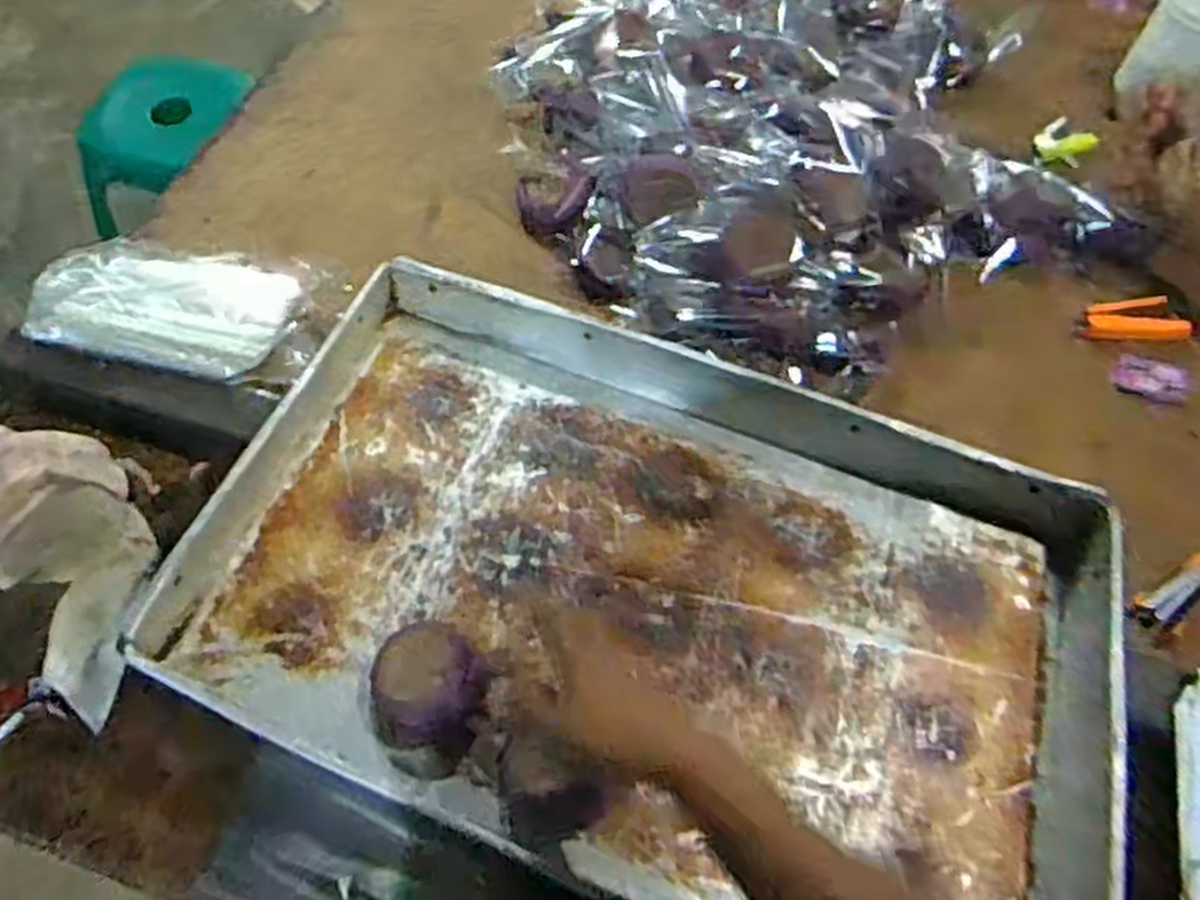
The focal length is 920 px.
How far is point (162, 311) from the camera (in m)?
0.82
